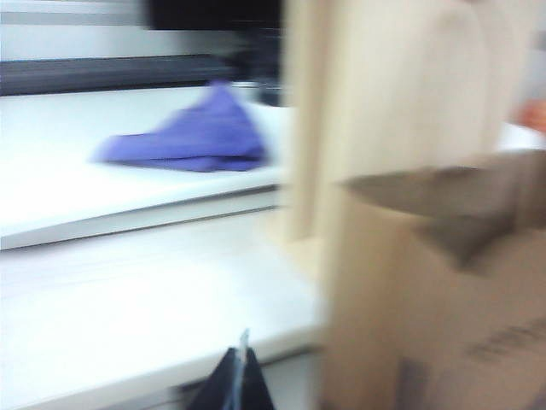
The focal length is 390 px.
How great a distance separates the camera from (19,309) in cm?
28.8

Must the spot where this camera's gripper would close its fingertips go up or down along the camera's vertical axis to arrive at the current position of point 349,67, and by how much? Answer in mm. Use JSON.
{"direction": "up", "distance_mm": 121}

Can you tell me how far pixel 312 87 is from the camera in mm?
295

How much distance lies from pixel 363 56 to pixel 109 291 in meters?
0.257

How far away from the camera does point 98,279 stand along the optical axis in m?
0.321

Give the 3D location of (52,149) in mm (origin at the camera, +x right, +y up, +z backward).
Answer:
(-232, 57, -396)

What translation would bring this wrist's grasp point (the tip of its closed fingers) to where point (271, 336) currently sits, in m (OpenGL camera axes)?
(0.003, -0.060, -0.196)

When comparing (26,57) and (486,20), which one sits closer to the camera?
(486,20)

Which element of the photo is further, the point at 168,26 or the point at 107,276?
the point at 168,26

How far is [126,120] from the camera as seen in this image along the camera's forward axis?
18.84 inches

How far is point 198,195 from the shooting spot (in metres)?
0.372

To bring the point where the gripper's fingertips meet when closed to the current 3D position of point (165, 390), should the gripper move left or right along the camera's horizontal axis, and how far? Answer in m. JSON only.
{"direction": "left", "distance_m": 0.068}

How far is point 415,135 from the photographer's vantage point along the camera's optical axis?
0.286 m

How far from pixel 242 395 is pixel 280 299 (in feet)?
0.814

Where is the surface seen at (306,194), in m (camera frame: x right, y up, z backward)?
(0.023, 0.010, -0.343)

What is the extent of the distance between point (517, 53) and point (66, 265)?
1.327 ft

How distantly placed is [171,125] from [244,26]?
35.7 cm

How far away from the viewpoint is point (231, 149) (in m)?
0.380

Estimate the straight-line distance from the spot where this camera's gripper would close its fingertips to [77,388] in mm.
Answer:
201

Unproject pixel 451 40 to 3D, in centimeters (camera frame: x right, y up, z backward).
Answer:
(11.5, 11.1, -26.2)

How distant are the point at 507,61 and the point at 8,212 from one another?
40.1cm

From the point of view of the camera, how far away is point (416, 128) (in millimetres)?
284

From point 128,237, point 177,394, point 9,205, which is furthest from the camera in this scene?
point 128,237

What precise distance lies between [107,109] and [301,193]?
0.316m

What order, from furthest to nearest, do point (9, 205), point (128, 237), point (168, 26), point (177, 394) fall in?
point (168, 26) > point (128, 237) > point (9, 205) > point (177, 394)

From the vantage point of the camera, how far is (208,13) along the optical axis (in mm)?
635
